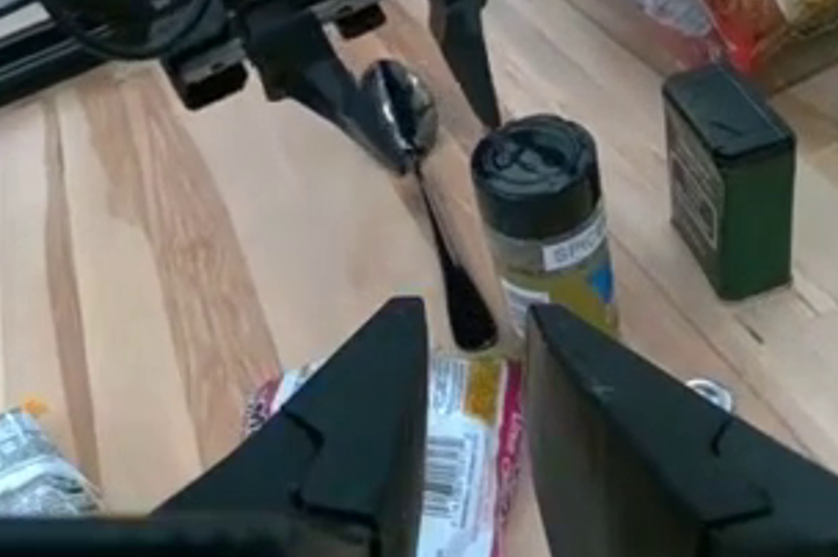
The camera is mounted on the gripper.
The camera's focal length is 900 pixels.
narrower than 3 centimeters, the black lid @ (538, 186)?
no
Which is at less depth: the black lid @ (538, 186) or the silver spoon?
the black lid
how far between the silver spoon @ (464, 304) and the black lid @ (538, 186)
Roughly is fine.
12 centimeters
